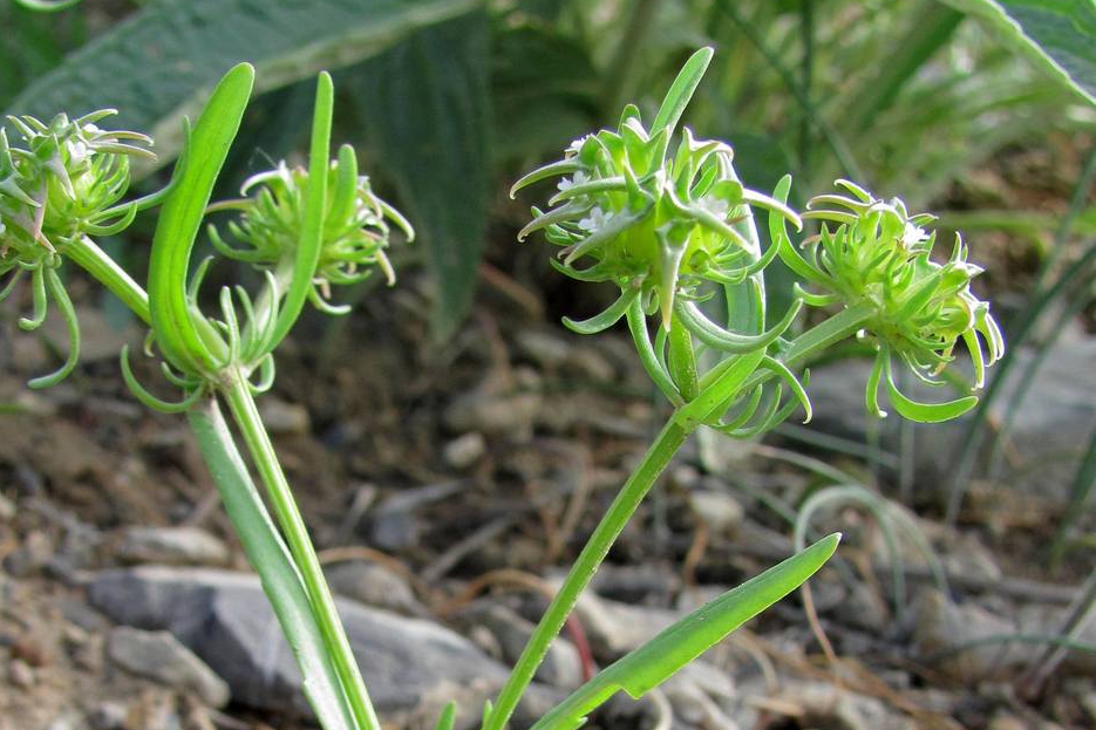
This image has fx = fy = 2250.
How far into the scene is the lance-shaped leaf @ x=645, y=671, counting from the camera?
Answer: 7 inches
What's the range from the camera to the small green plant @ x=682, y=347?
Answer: 7 inches
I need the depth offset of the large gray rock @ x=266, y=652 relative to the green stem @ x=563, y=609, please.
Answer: 4 inches
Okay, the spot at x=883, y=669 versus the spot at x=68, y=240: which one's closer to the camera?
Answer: the spot at x=68, y=240
